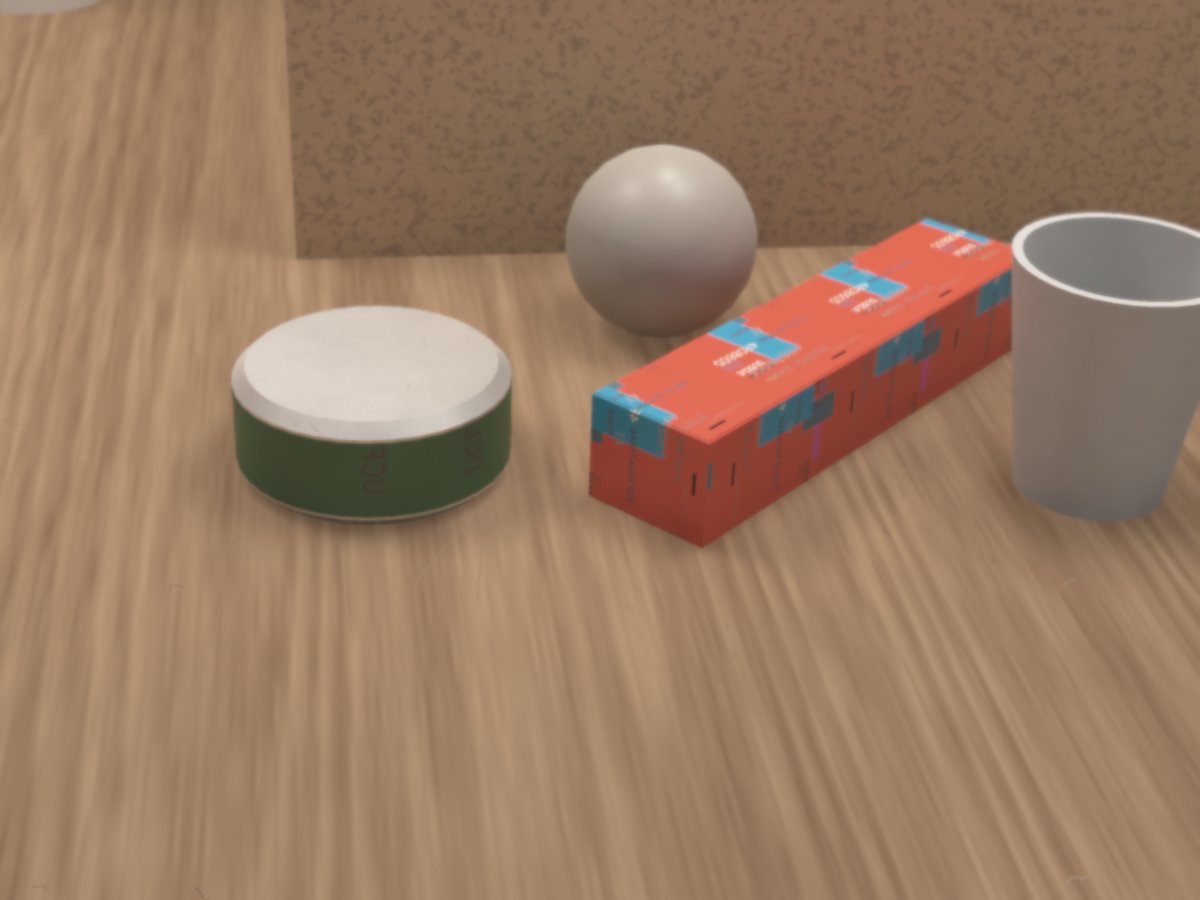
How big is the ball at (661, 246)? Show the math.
Real span ~ 6.5 cm
Edges: (661, 145), (661, 337)
Span in the image = 337 - 145 = 192 px
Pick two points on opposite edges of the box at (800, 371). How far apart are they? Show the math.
Real span ~ 5.7 cm
Edges: (764, 303), (845, 456)
Span in the image = sqrt((845 - 764)**2 + (456 - 303)**2) = 173 px
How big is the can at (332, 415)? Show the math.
Real span ~ 8.3 cm
Edges: (233, 415), (511, 415)
Span in the image = 511 - 233 = 278 px
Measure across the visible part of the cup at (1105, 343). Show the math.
Real span ~ 9.5 cm
Edges: (1105, 213), (1105, 521)
Span in the image = 521 - 213 = 308 px
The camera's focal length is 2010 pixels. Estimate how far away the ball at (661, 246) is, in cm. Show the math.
Depth = focal length * real span / span in the image = 2010 * 6.5 / 192 = 68.0 cm
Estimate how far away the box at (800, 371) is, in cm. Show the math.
Depth = focal length * real span / span in the image = 2010 * 5.7 / 173 = 66.2 cm
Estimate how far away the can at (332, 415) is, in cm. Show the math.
Depth = focal length * real span / span in the image = 2010 * 8.3 / 278 = 60.0 cm
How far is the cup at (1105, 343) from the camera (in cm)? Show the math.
Depth = focal length * real span / span in the image = 2010 * 9.5 / 308 = 62.0 cm
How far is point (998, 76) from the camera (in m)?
0.758
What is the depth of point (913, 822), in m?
0.484
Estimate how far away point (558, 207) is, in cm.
76.1
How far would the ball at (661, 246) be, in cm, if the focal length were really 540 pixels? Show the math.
Depth = focal length * real span / span in the image = 540 * 6.5 / 192 = 18.3 cm
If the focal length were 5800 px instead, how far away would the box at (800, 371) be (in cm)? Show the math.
Depth = focal length * real span / span in the image = 5800 * 5.7 / 173 = 191.1 cm
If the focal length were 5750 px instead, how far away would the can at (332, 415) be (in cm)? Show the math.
Depth = focal length * real span / span in the image = 5750 * 8.3 / 278 = 171.7 cm
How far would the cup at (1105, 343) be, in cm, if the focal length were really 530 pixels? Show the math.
Depth = focal length * real span / span in the image = 530 * 9.5 / 308 = 16.3 cm
